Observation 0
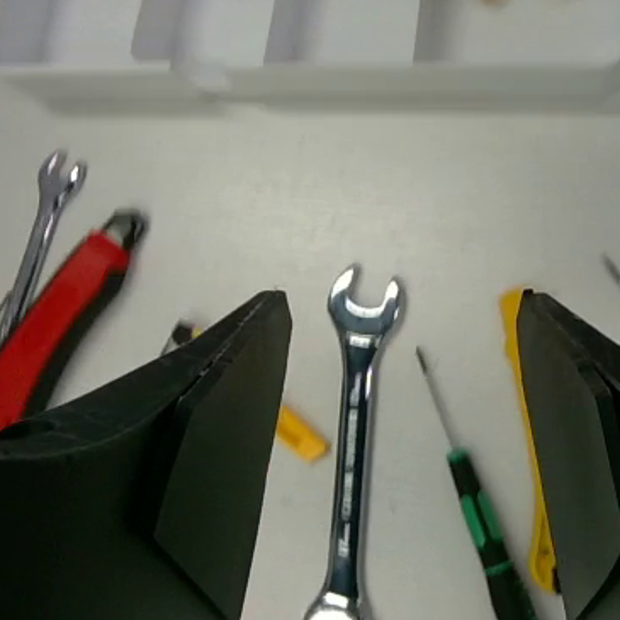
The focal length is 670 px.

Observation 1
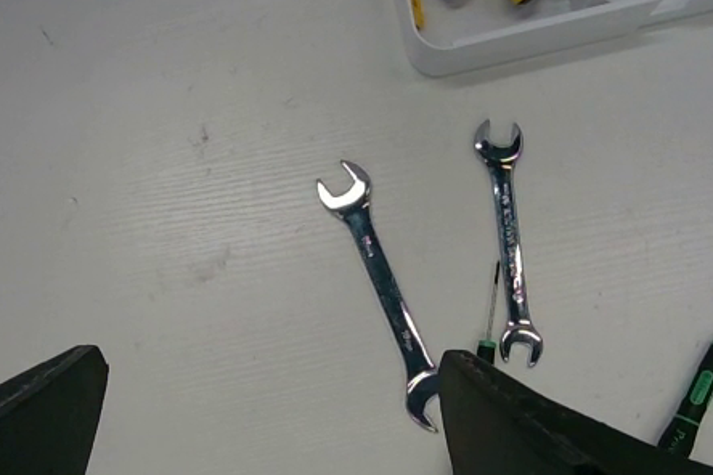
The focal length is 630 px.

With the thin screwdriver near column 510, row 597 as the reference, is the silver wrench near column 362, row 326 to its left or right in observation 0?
Left.
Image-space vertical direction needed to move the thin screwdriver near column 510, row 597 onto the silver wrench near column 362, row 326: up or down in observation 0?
Up.
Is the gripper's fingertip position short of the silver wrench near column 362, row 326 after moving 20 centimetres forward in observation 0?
No.
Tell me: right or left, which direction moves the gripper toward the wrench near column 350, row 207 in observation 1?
Right.
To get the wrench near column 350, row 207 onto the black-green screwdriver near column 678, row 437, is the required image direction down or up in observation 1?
Down.
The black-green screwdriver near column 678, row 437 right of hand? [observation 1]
Yes.
